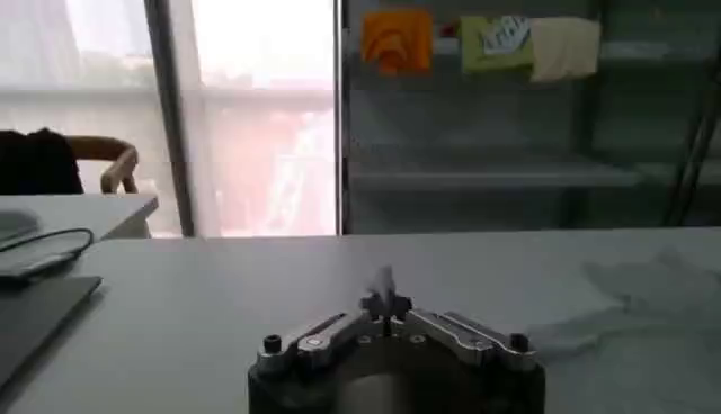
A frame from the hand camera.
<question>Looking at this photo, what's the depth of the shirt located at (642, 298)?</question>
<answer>around 0.39 m</answer>
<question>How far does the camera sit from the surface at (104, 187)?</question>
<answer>around 1.09 m</answer>
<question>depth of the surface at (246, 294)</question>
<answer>around 0.39 m</answer>
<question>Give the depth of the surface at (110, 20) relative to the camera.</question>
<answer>around 1.42 m</answer>
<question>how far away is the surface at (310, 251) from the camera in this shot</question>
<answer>around 0.48 m</answer>
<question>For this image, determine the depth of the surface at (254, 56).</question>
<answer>around 1.46 m</answer>
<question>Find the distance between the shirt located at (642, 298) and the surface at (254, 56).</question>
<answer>around 1.47 m</answer>
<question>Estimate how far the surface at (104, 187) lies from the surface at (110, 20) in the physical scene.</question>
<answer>around 0.78 m</answer>
